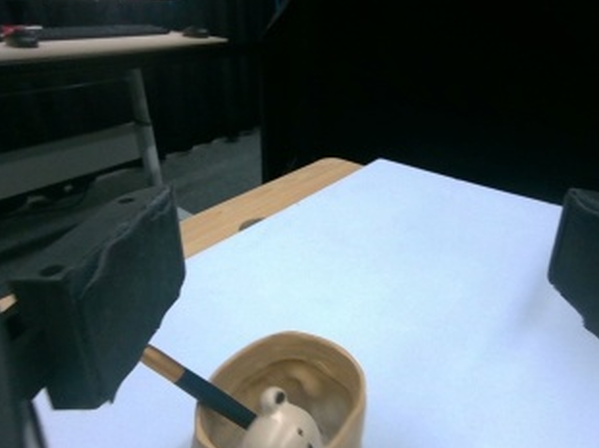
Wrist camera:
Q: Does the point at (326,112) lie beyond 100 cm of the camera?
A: Yes.
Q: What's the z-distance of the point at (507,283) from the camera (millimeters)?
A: It's roughly 373 mm from the lens.
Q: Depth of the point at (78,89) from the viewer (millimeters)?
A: 1820 mm from the camera.
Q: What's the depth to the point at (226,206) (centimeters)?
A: Estimated at 55.2 cm.
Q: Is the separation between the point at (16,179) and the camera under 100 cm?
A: No.
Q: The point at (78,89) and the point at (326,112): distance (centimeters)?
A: ~111.8 cm
